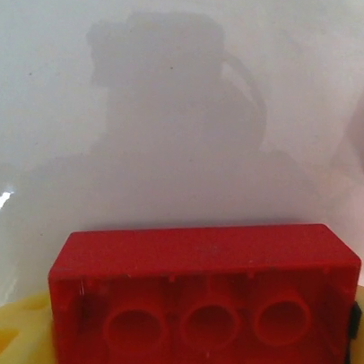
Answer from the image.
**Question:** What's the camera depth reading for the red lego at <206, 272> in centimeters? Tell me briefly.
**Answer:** 7.0 cm or so.

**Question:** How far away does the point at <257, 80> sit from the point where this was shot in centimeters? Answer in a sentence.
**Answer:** It's about 8.1 cm away.

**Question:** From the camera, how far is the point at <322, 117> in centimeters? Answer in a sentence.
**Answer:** It's roughly 8.5 cm from the lens.

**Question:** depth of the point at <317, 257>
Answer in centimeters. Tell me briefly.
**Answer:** About 7.3 cm.

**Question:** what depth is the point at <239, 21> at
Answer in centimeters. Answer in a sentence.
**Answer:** Its depth is about 7.7 cm.

